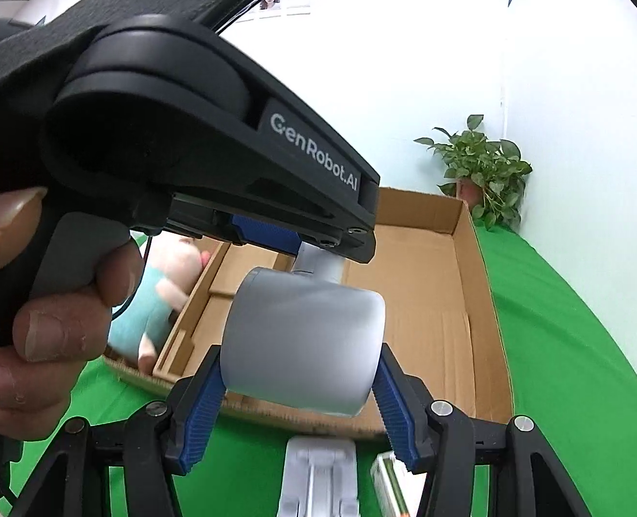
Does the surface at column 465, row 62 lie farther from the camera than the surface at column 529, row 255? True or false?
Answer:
True
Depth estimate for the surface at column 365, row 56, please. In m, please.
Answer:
1.055 meters
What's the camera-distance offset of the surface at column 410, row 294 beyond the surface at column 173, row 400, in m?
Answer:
0.330 meters
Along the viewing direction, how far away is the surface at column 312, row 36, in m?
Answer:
1.037 meters
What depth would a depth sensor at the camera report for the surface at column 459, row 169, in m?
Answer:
1.110 meters
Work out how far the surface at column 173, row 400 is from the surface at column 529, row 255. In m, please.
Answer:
1.054 meters
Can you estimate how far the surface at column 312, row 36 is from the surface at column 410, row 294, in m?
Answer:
1.207 meters
